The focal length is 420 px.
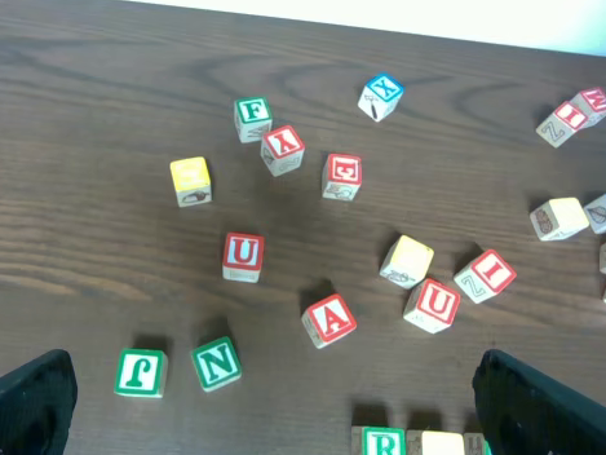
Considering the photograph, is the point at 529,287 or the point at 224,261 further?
the point at 529,287

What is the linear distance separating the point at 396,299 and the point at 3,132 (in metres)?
0.395

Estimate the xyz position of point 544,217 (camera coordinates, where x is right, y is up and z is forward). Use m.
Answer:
(0.226, 0.009, 0.410)

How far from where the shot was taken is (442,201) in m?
0.421

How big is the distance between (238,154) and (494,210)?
25.7 centimetres

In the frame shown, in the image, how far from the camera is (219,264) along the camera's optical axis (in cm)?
35.7

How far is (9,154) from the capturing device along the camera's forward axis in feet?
1.205

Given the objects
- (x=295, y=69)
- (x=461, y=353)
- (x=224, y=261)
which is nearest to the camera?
(x=224, y=261)

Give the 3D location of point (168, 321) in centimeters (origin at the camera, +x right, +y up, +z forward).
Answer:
(-10.8, -7.5, 33.0)

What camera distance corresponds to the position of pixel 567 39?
0.535 meters

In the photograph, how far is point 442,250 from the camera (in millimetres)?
398

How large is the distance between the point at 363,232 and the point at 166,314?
18.9 cm

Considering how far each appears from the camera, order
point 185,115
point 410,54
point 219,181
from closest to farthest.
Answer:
point 219,181 < point 185,115 < point 410,54

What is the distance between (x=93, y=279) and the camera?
1.094 ft

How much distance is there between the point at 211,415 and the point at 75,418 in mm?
98

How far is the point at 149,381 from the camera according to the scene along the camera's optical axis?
0.924ft

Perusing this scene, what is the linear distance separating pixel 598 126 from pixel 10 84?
0.640 metres

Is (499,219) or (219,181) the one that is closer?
(219,181)

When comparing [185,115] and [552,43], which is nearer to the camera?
[185,115]

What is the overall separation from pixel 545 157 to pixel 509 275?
0.179m

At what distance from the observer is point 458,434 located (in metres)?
0.304

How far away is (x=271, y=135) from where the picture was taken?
38.4 centimetres

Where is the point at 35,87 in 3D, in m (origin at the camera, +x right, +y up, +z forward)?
(-0.270, 0.142, 0.402)
